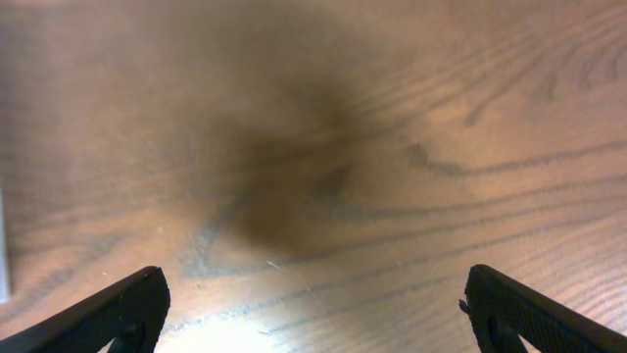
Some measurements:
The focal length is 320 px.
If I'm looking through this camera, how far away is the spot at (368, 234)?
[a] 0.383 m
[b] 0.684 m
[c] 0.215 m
[c]
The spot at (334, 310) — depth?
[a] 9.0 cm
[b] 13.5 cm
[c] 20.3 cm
[c]
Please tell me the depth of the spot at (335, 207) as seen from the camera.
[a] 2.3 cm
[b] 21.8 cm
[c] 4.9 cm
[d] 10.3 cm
[b]
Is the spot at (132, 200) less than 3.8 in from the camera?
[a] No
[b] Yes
[a]
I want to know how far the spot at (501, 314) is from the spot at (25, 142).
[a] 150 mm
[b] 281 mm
[b]
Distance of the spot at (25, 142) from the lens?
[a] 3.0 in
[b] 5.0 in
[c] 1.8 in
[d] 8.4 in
[d]
